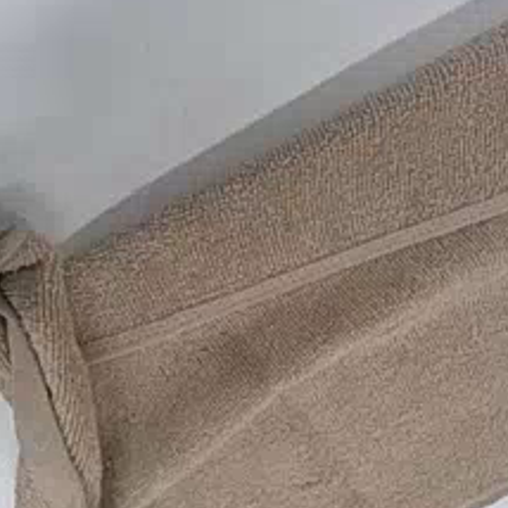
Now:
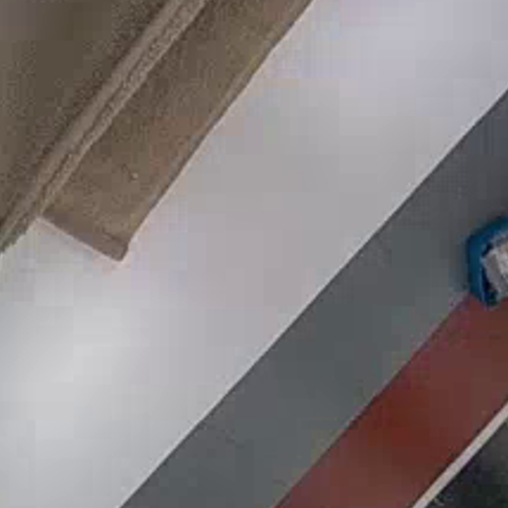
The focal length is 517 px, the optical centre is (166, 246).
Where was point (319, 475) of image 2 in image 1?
out of view
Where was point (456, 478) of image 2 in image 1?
out of view
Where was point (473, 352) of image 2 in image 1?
out of view
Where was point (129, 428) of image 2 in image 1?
out of view
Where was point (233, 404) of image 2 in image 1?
out of view
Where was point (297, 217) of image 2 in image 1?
out of view
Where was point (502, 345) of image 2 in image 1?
out of view
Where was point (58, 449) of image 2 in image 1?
out of view
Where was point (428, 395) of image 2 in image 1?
out of view
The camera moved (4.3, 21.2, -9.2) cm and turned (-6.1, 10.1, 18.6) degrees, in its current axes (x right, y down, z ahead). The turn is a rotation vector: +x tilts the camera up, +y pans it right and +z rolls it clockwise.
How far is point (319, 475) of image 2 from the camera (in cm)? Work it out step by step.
Match in image 1: out of view, so can't triangulate
Estimated depth ~ 203.6 cm
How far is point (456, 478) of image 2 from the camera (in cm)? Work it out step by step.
Match in image 1: out of view, so can't triangulate
Estimated depth ~ 249.8 cm
